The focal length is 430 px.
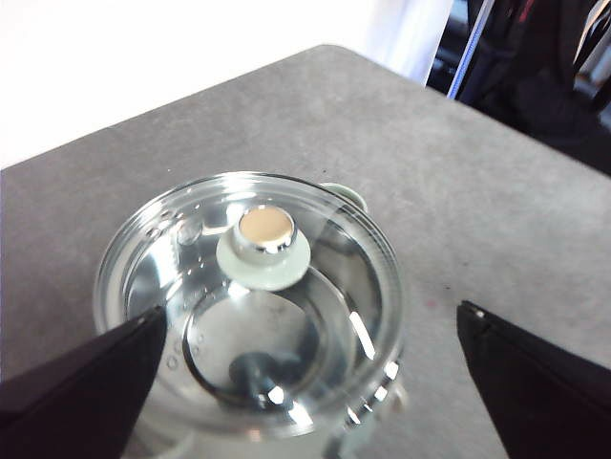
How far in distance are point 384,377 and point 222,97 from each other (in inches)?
23.85

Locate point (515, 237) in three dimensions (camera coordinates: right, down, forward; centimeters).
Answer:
(28.5, 1.0, 61.4)

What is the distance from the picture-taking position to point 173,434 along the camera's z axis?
277 millimetres

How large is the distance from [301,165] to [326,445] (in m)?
0.440

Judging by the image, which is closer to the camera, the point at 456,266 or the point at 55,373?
the point at 55,373

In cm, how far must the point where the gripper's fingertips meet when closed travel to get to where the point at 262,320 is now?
29.7

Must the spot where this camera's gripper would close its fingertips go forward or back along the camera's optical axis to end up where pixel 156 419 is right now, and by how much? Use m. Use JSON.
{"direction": "forward", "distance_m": 0.147}

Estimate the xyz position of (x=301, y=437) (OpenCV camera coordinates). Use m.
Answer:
(-0.007, 0.132, 0.278)

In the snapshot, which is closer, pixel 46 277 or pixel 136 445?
pixel 136 445

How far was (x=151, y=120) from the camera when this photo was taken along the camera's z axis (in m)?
0.693

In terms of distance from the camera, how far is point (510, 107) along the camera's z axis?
1452mm

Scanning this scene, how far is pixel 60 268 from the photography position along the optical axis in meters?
0.489

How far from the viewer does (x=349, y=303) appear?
42.4 centimetres

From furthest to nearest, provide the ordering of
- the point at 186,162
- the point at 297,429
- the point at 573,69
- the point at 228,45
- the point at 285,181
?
the point at 573,69 > the point at 228,45 > the point at 186,162 > the point at 285,181 > the point at 297,429

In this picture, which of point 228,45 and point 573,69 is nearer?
point 228,45

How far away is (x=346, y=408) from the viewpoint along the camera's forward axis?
0.289m

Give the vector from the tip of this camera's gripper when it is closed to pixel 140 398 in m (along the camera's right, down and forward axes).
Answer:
(-0.045, 0.017, -0.019)

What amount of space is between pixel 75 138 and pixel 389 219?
0.473 m

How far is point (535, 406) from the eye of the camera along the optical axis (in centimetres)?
9.6

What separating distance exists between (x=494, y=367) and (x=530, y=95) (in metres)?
1.580

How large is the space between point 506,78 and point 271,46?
980mm

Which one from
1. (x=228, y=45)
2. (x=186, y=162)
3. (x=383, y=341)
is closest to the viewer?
(x=383, y=341)

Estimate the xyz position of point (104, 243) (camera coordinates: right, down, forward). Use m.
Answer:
(-0.248, 0.015, 0.519)

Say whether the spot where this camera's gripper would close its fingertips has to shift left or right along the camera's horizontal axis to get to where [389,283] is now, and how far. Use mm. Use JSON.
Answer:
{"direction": "right", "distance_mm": 66}

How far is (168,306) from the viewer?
1.253ft

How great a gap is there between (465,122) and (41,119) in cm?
68.8

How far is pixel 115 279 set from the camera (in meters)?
0.329
